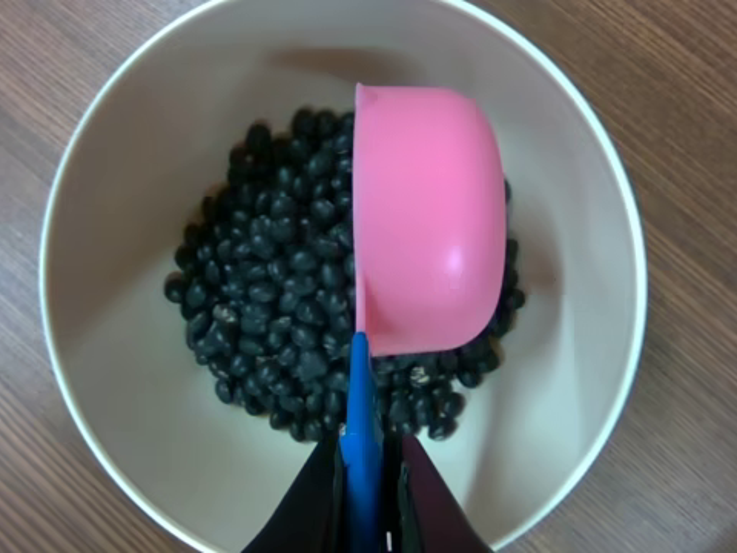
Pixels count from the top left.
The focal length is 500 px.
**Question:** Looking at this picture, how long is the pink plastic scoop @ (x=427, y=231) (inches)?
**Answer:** Approximately 2.5 in.

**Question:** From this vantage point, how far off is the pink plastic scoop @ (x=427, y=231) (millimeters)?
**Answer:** Somewhere near 104 mm.

